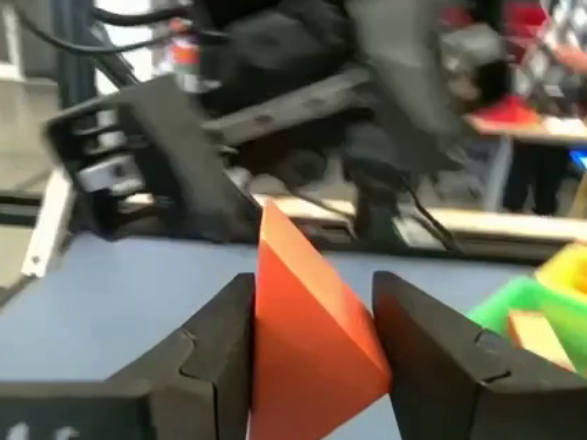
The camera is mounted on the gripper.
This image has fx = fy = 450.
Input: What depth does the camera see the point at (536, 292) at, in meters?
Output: Approximately 0.375 m.
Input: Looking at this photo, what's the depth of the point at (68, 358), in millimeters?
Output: 318 mm.
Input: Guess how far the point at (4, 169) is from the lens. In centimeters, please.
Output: I'd estimate 284.8 cm.
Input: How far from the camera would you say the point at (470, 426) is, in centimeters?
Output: Somewhere near 6.3 cm.
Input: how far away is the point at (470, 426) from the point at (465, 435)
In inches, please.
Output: Approximately 0.1 in.
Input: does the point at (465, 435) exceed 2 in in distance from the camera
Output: Yes
